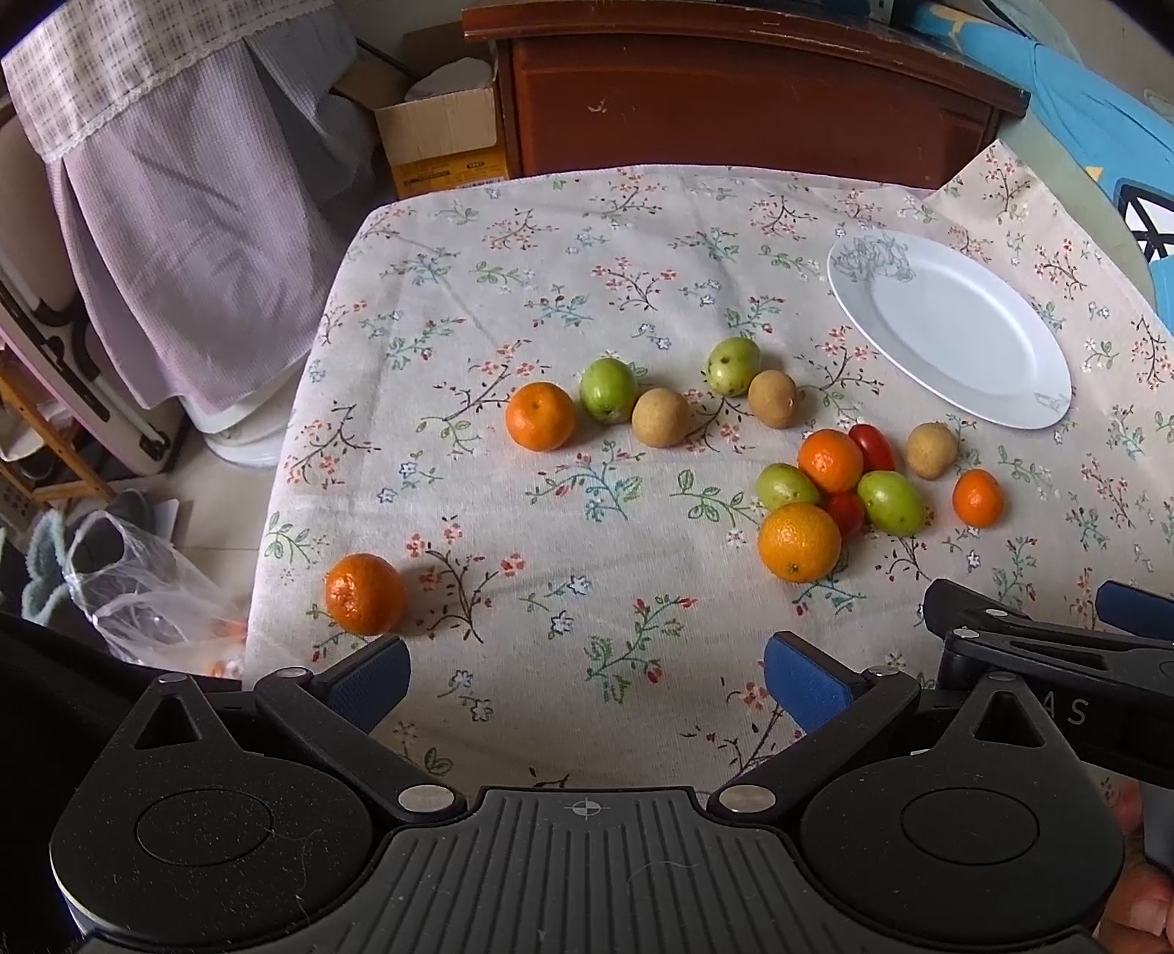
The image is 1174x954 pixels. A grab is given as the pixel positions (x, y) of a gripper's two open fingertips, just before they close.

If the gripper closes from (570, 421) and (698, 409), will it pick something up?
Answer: No

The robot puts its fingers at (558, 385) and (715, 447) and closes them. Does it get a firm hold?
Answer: Yes

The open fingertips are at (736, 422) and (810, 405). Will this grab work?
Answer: Yes

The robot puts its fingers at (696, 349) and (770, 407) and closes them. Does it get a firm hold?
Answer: No

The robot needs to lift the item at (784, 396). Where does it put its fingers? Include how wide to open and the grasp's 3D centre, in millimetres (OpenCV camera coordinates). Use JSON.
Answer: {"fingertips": [[687, 387], [774, 366]], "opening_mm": 54, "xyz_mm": [76, -70, 280]}

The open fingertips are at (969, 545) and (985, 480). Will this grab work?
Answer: Yes

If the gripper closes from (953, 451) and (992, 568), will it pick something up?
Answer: No

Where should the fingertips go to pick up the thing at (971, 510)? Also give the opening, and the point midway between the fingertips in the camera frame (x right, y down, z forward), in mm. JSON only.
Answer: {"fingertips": [[925, 510], [1015, 504]], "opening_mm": 67, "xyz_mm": [200, 0, 234]}

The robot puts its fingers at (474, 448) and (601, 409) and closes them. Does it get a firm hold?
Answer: No

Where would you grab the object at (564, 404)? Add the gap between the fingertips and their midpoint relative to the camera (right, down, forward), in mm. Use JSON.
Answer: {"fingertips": [[538, 377], [544, 488]], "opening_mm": 69, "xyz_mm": [-23, -38, 264]}

